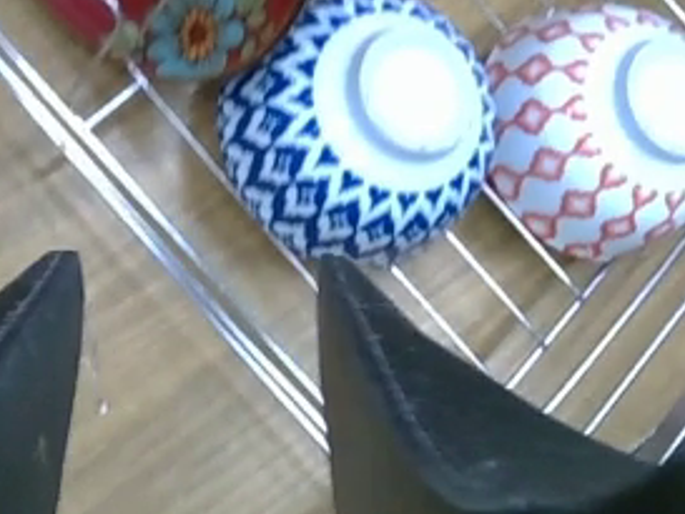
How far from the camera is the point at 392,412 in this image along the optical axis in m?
0.089

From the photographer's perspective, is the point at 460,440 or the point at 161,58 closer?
the point at 460,440

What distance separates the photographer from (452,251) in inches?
17.59

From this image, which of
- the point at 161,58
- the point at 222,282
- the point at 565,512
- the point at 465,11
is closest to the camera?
the point at 565,512

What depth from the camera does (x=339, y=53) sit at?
1.168ft

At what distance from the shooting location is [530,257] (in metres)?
0.462

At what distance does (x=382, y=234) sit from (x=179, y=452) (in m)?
0.116

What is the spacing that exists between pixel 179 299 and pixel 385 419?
1.032ft

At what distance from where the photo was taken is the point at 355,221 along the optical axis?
0.364 metres

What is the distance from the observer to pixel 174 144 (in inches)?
15.88

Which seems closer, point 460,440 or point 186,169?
point 460,440

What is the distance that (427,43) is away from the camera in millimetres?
364

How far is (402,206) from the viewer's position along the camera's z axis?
364 millimetres

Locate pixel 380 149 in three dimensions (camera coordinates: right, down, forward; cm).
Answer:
(1.3, -3.9, 35.3)

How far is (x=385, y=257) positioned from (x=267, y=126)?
0.070 meters

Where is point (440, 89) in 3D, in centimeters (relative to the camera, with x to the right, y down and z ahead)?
(3.5, -6.2, 36.2)

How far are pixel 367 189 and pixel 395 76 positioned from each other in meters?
0.042

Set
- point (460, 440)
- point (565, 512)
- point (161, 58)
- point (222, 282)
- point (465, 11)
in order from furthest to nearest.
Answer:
point (465, 11)
point (222, 282)
point (161, 58)
point (460, 440)
point (565, 512)

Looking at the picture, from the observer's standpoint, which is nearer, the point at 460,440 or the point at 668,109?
the point at 460,440

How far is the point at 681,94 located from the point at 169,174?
0.208 m

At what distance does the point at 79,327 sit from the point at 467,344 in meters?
0.313

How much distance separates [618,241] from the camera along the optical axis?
42.6cm

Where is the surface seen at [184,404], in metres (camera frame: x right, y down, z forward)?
(-0.063, 0.058, 0.390)
